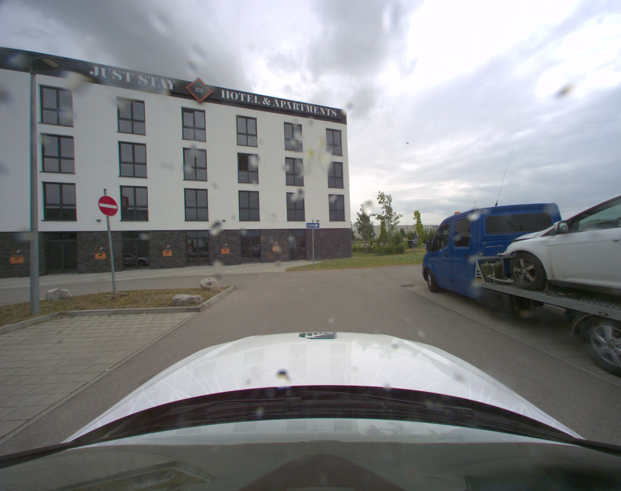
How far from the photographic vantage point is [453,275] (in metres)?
5.90

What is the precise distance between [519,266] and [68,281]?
18964 millimetres

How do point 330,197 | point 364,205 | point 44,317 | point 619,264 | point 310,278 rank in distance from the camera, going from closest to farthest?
point 619,264, point 44,317, point 310,278, point 330,197, point 364,205

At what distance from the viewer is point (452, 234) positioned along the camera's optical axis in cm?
589

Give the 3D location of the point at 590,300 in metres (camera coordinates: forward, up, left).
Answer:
(2.96, -0.71, -3.52)

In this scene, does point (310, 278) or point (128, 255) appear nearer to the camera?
point (310, 278)

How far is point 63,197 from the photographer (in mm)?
15830

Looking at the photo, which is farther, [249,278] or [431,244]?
[249,278]

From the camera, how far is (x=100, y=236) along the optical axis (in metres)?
16.2

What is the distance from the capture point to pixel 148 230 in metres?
17.2

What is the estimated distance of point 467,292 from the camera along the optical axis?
5.43 meters

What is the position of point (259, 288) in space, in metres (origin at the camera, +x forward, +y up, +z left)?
(8.12, -1.54, 1.94)

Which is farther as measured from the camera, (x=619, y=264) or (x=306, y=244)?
(x=306, y=244)

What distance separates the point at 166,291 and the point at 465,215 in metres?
8.62

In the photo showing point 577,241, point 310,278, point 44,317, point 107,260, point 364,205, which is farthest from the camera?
point 364,205

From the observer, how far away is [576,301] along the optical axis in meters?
2.95

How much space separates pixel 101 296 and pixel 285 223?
14.6 meters

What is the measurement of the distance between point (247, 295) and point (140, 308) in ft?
8.52

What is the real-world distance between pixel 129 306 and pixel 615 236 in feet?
28.8

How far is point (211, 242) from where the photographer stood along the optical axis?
61.3 ft

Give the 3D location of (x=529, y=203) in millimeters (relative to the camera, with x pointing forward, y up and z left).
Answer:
(5018, 864, -4626)

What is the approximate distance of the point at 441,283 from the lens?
261 inches

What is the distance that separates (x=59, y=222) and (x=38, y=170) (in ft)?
48.8
